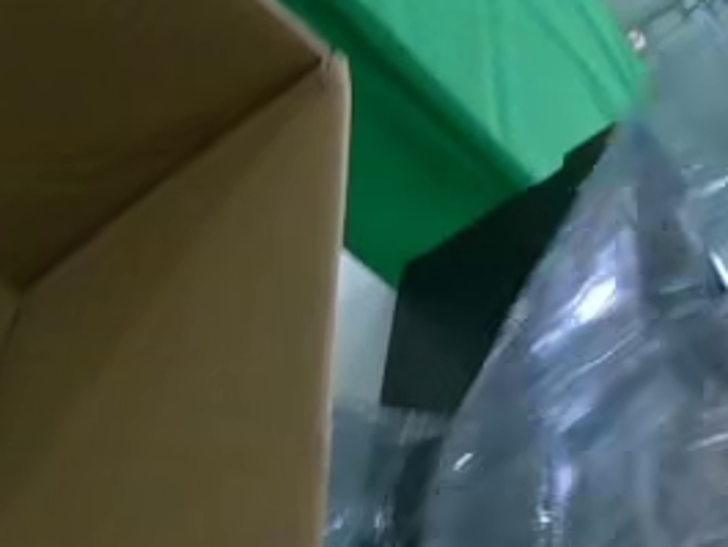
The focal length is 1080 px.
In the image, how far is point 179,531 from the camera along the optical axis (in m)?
0.26

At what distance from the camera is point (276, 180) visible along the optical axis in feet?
1.05

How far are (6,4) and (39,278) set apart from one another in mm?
114

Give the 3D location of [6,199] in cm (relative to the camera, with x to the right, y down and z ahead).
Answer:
(-11.8, -2.4, 38.3)

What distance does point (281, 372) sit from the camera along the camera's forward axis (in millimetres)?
264

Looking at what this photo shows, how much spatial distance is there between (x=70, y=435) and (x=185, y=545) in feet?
0.28

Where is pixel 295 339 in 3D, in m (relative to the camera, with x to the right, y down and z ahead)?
(-0.016, 0.016, 0.268)

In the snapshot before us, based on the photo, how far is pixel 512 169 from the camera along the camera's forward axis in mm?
946

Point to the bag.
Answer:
(611,419)

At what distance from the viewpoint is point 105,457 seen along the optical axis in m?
0.30

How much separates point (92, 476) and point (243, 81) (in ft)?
0.42

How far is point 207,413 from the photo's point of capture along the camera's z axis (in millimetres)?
277

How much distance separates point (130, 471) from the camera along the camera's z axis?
0.947 ft

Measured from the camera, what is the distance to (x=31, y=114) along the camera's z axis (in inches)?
14.03
